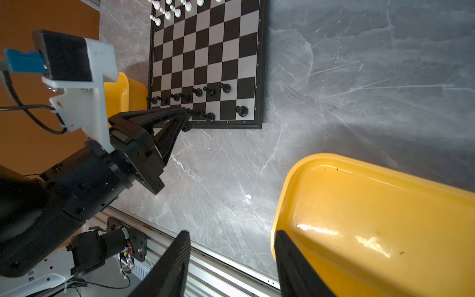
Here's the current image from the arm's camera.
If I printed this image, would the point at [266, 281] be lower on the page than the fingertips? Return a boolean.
True.
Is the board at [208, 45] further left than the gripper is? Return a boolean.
true
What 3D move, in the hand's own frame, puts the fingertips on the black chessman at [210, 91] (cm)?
Measured from the fingertips in the tool frame, the black chessman at [210, 91] lies 3.9 centimeters to the left, 2.6 centimeters up and 27.7 centimeters forward.
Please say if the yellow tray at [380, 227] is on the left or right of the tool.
The side of the gripper that the yellow tray at [380, 227] is on is the right.
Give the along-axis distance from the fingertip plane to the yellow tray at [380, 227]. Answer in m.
In the pointing direction, the distance still to close between the jaws and the yellow tray at [380, 227] is 0.086 meters.
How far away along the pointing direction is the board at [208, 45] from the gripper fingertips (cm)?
The approach depth from the fingertips to the board at [208, 45] is about 33.1 centimeters.
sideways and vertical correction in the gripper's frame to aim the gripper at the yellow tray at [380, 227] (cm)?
Aligning the claw with the yellow tray at [380, 227] in the tool frame takes 19.8 centimeters to the right and 10.4 centimeters down.
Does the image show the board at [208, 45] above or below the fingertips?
In the image, the board at [208, 45] is above the fingertips.
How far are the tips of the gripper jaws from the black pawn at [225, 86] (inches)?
From the fingertips, the distance to the black pawn at [225, 86] comes to 10.5 inches.
